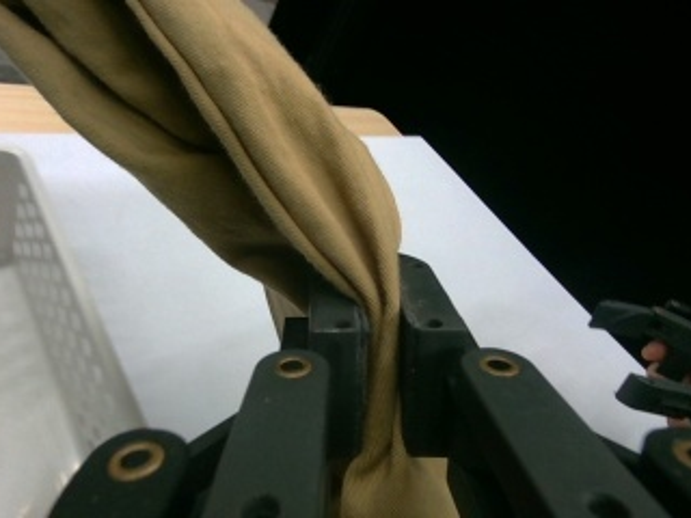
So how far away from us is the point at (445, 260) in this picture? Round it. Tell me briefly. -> 0.54 m.
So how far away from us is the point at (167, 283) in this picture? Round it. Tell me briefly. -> 0.34 m.
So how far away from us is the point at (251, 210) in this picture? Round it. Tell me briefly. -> 0.10 m.
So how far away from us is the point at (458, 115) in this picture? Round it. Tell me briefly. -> 1.24 m.
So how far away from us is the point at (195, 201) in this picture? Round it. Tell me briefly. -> 0.09 m.
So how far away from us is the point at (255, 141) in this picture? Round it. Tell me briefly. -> 0.08 m.
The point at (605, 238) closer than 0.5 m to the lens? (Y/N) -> N
